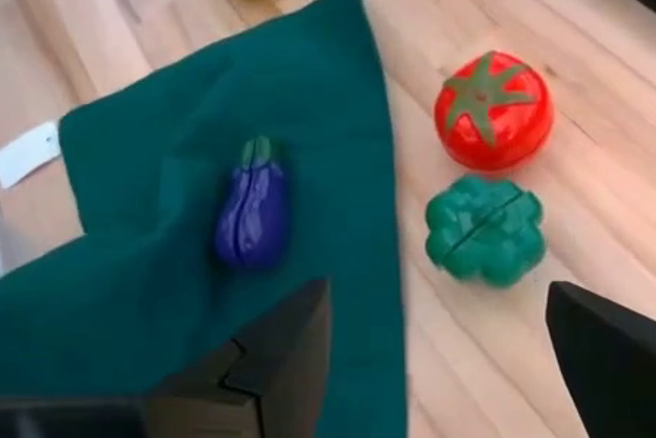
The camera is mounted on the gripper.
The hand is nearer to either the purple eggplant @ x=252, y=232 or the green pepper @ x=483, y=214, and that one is the green pepper.
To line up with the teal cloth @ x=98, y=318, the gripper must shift left.
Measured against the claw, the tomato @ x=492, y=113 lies right.
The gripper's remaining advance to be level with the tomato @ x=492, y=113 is 12 cm.
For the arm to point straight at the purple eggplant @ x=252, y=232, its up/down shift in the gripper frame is 3 cm down.
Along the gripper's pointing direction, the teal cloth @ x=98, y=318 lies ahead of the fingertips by 7 cm.
